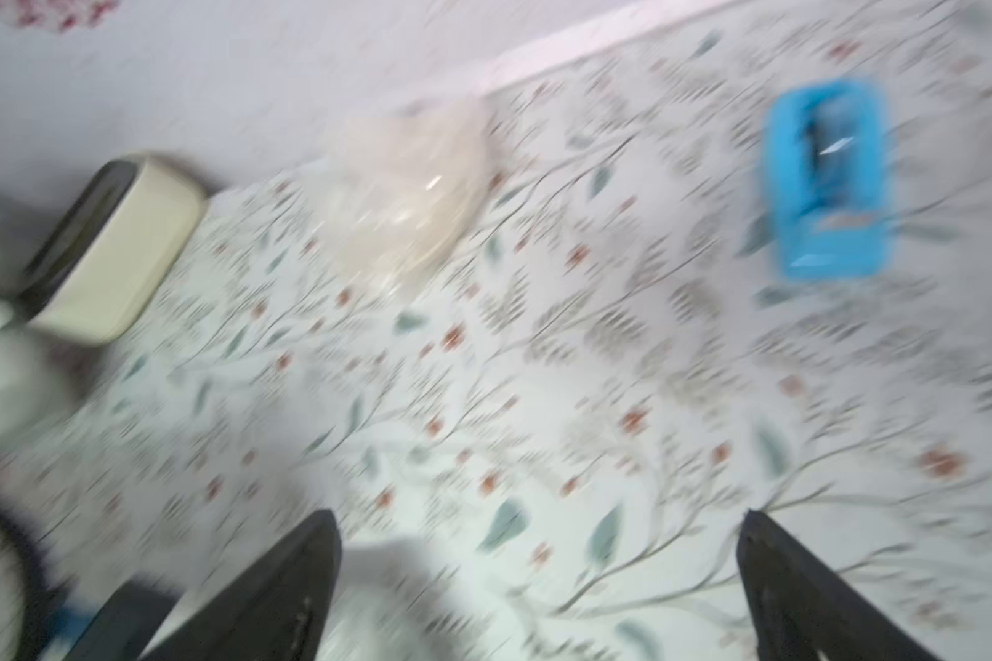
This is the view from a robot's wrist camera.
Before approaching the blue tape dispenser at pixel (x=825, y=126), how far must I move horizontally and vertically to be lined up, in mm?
right 154 / up 67

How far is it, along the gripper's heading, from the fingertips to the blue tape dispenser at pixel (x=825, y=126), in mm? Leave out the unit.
181

